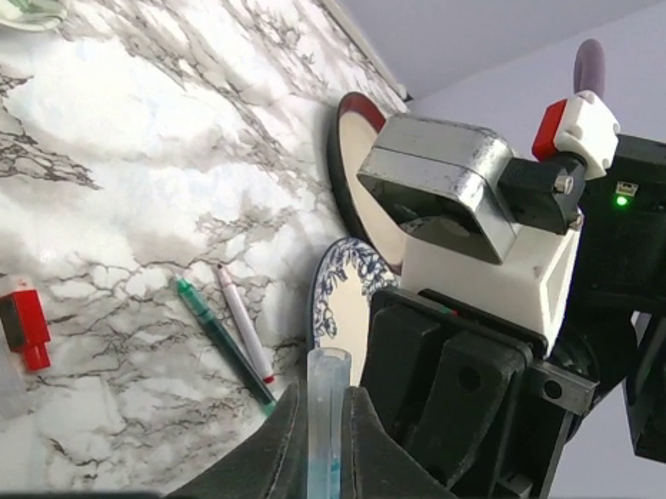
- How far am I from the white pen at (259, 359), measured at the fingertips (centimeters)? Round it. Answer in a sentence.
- The white pen at (259, 359) is 23 cm away.
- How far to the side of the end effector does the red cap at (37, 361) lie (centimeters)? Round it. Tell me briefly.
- 13 cm left, more or less.
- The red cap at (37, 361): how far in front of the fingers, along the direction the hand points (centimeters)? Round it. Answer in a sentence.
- I'd say 6 cm.
